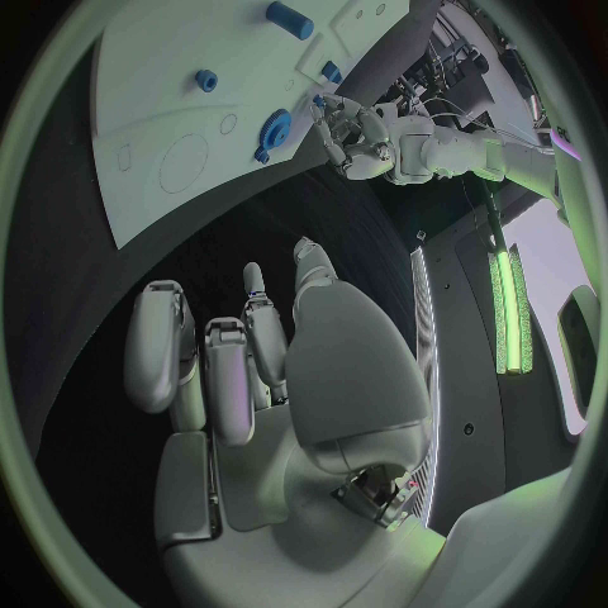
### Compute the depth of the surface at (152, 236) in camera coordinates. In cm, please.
approx. 17.9 cm

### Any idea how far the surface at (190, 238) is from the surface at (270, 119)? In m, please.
approx. 0.212 m

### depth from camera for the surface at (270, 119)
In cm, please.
approx. 18.9 cm

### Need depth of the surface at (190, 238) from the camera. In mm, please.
approx. 268 mm

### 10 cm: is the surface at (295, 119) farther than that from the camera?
yes

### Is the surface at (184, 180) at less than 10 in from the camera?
yes

